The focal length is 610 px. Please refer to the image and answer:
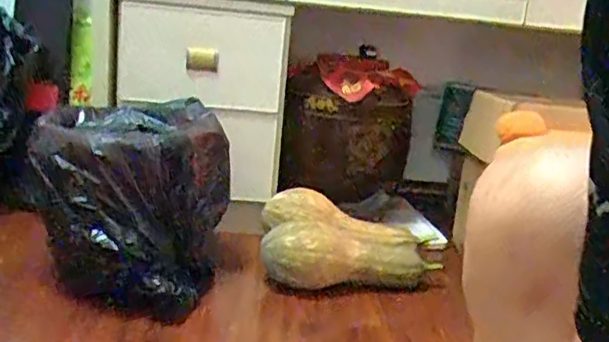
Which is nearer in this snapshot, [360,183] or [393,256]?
[393,256]

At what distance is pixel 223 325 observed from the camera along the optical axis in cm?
106.7

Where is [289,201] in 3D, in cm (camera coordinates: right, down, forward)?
(-3.3, 6.7, 135.6)

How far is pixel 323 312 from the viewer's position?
1143mm

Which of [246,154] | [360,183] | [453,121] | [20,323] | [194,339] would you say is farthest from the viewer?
[453,121]

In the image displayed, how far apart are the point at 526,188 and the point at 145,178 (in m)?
0.864

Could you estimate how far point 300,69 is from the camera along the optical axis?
54.08 inches

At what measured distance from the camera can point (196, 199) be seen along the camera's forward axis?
4.110ft

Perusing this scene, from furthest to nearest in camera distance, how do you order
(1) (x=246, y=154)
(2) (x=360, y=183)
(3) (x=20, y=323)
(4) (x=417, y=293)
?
(2) (x=360, y=183), (1) (x=246, y=154), (4) (x=417, y=293), (3) (x=20, y=323)

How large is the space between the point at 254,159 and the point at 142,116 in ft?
0.972

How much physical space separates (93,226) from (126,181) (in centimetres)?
11.3

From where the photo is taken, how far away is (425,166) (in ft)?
5.703

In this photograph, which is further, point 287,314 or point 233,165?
point 233,165

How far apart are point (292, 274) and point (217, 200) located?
11.00 inches

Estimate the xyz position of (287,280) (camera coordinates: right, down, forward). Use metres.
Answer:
(-0.031, 0.204, 1.133)

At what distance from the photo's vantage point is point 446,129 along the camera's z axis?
181.4 centimetres

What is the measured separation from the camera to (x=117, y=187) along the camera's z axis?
1052 mm

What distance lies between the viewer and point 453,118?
6.030 ft

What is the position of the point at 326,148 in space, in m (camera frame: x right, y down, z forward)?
(0.055, -0.056, 1.510)

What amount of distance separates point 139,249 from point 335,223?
441 millimetres

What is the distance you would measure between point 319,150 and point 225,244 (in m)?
0.342

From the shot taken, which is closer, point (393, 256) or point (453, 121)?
point (393, 256)

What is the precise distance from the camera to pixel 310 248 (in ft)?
3.818
